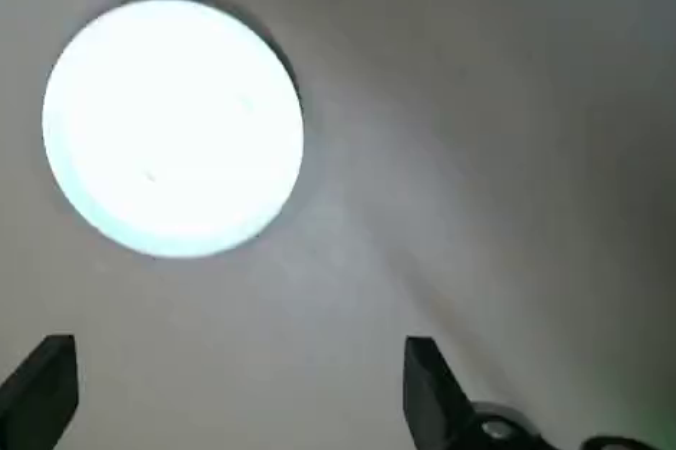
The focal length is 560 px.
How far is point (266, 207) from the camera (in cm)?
41.1
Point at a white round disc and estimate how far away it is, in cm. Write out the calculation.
Position in the image: (173, 112)
Edges: (43, 127), (302, 127)
Size in pixels = 302 - 43 = 259 px
Real size ≈ 18.5 cm
Depth = focal length · real size / size in pixels = 560 · 18.5 / 259 = 40.0 cm
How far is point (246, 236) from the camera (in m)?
0.417
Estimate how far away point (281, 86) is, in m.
0.388
